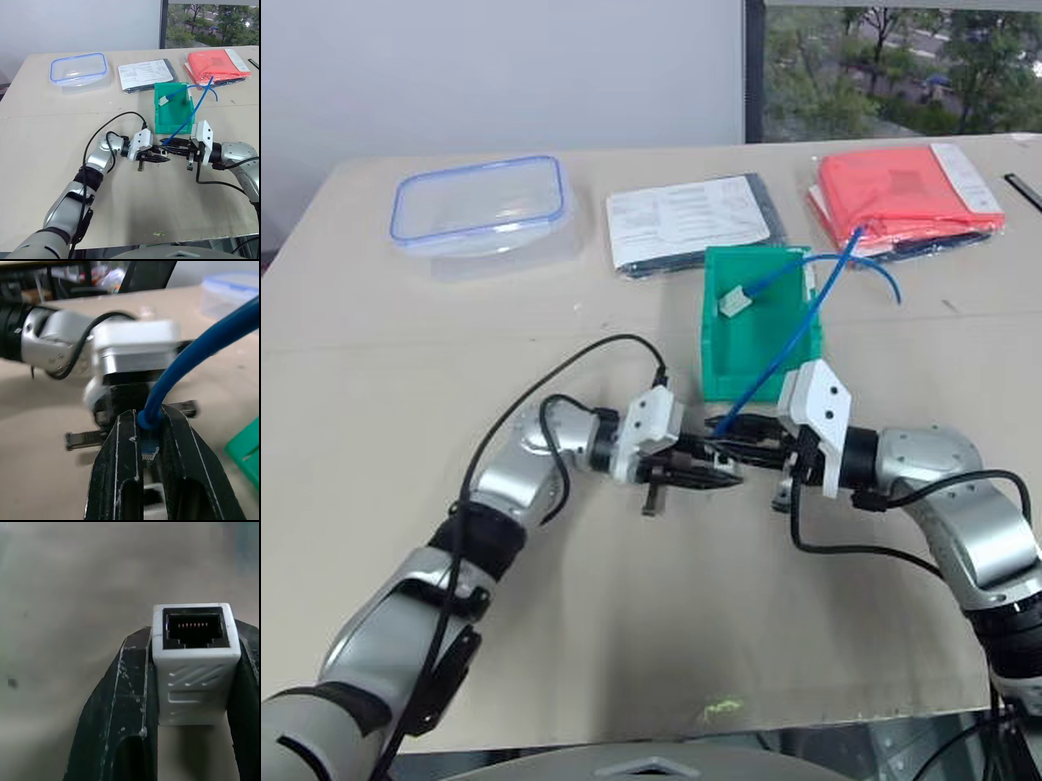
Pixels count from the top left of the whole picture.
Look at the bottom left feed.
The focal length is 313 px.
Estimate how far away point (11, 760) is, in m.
0.08
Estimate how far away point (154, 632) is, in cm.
8.1
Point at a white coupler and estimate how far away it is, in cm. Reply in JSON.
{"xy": [193, 655], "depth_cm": 7.4}
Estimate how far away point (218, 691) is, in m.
0.08
